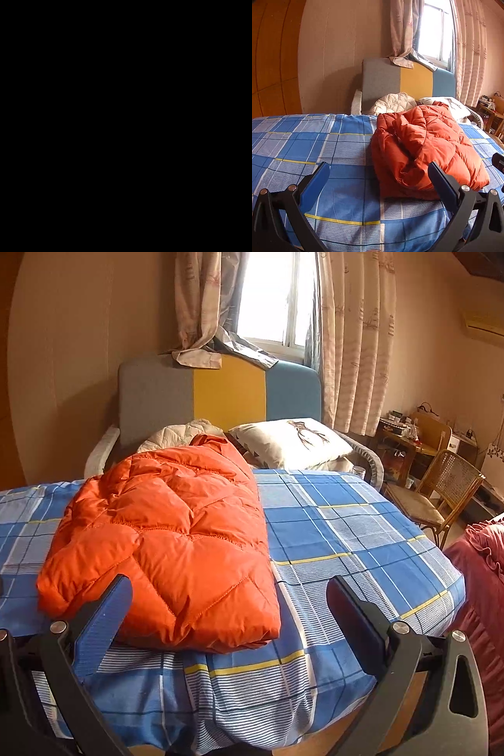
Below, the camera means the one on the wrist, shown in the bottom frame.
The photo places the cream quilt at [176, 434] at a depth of 91.0 cm.
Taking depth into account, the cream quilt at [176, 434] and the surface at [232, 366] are 48.1 cm apart.
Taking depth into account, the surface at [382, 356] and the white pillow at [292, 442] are 113.5 cm apart.
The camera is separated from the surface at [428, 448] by 139.6 cm.
